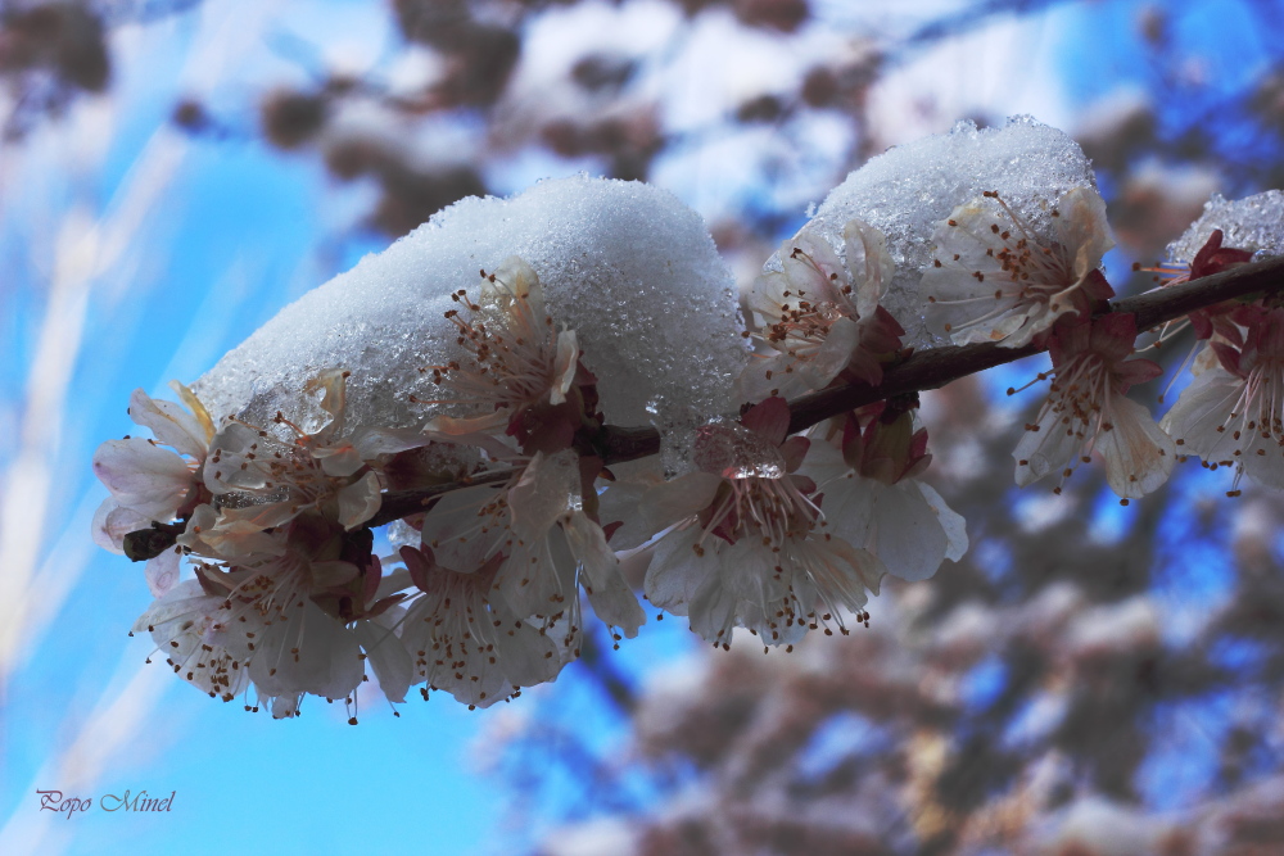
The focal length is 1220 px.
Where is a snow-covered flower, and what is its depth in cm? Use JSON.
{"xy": [286, 620], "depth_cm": 12.6}
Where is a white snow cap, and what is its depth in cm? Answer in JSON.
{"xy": [586, 284], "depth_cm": 12.5}
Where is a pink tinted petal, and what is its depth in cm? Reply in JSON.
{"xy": [543, 493], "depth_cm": 11.2}
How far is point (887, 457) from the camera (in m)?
0.126
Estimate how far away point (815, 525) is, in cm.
12.5
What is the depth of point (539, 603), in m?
0.121
